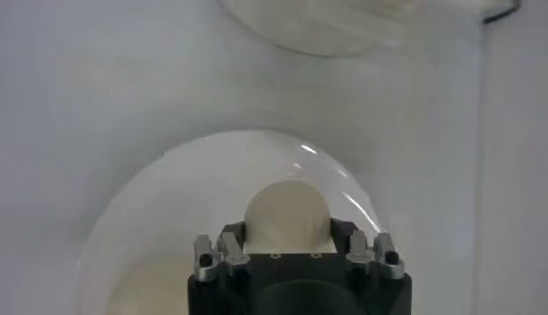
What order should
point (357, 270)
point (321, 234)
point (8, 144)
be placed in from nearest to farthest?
point (357, 270) → point (321, 234) → point (8, 144)

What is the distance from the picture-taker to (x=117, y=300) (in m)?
0.258

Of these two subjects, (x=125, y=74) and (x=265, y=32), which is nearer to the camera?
(x=125, y=74)

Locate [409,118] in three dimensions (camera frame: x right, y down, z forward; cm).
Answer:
(17.4, -5.7, 36.7)

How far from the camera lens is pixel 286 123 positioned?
31.9 centimetres

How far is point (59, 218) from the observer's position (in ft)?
0.834

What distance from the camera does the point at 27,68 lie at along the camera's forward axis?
0.825 feet

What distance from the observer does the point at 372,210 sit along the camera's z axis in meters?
0.319

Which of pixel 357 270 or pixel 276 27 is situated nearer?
pixel 357 270

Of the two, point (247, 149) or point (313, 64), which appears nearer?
point (247, 149)

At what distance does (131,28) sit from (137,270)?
23.6cm

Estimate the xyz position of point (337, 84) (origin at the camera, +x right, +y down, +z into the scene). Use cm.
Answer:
(7.4, -9.4, 33.9)

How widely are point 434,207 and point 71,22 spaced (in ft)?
1.513

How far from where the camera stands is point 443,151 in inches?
15.00

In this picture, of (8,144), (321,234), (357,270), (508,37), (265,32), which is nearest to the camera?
(357,270)

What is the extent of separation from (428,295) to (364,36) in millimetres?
346

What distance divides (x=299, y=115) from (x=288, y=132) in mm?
24

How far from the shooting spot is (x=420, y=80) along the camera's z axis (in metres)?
0.373

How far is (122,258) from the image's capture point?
25.8 cm

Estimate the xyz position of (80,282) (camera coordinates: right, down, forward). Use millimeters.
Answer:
(-168, 103, 239)

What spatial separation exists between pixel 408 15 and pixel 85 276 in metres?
0.468

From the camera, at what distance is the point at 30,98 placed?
25.1 centimetres

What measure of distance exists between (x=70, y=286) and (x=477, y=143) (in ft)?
1.690
